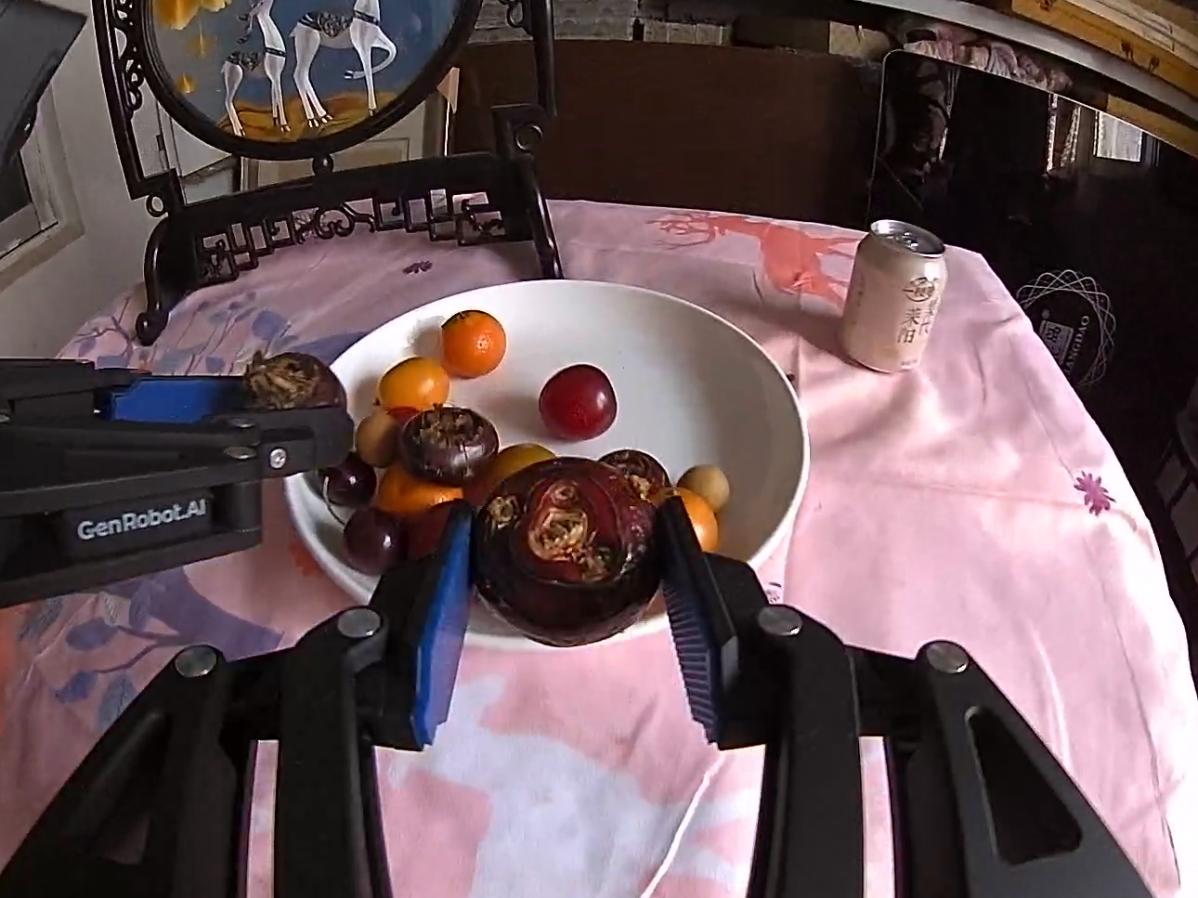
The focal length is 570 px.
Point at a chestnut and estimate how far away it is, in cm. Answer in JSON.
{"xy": [448, 444], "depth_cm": 22.4}
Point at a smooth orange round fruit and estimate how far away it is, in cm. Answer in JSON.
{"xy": [474, 339], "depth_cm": 32.2}
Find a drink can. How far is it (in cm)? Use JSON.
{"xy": [896, 289], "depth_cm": 30.9}
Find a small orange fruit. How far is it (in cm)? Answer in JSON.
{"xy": [401, 494], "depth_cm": 22.9}
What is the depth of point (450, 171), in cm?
45.2
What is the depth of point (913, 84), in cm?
75.9
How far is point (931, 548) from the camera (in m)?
0.224
